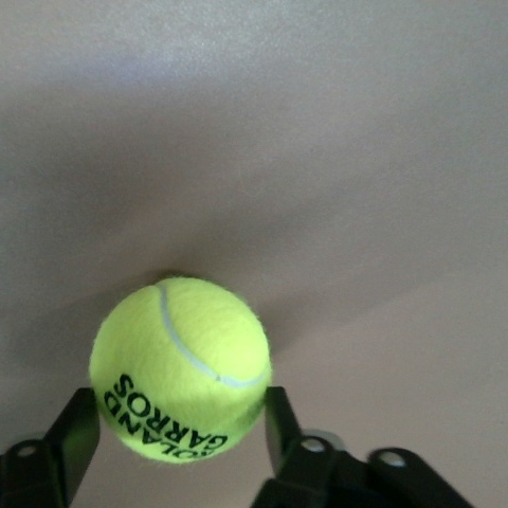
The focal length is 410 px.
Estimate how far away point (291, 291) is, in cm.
18.7
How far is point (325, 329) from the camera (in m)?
0.198
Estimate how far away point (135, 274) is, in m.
0.174
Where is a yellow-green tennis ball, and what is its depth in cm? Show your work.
Location: (180, 362)
Edge pixels: (155, 284), (208, 456)
Size in the image = √((208 - 155)² + (456 - 284)²) = 180 px
True size ≈ 6.0 cm
Distance = focal length × true size / size in the image = 410 × 6.0 / 180 = 13.7 cm
